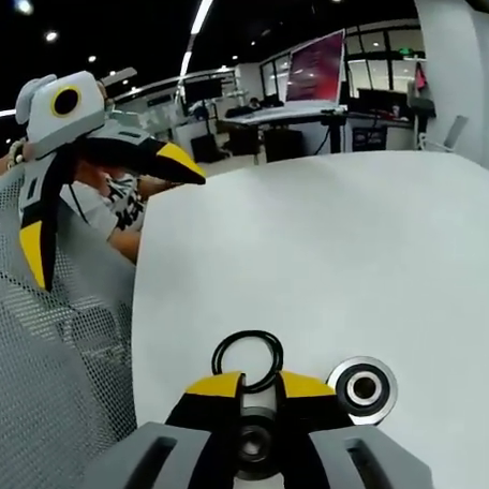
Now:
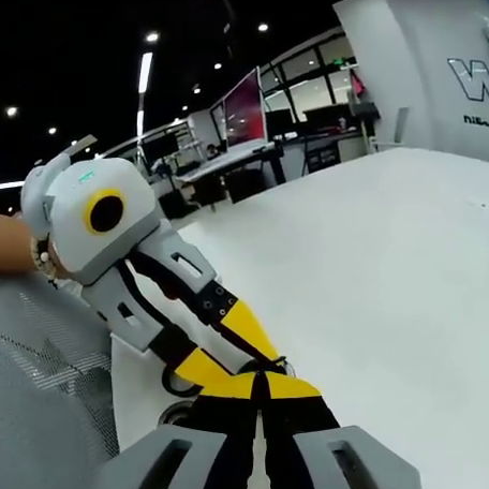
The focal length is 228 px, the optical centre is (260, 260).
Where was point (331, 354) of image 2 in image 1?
[415, 362]
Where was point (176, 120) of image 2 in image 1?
[223, 67]
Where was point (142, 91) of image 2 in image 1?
[194, 32]
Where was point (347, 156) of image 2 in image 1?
[395, 144]
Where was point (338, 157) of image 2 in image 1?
[384, 142]
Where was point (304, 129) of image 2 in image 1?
[356, 105]
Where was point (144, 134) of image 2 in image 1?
[187, 75]
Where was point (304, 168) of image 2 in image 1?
[352, 143]
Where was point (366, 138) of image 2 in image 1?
[416, 133]
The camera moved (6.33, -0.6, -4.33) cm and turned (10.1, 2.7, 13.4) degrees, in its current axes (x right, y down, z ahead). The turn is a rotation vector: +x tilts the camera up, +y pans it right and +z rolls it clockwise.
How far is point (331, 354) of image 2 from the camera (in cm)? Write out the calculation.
Same point in image 1: (415, 362)
Lens distortion: too large to triangulate
Estimated depth: about 15.4 cm
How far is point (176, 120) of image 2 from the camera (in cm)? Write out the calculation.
Same point in image 1: (223, 67)
Lens distortion: too large to triangulate
Estimated depth: about 387.2 cm
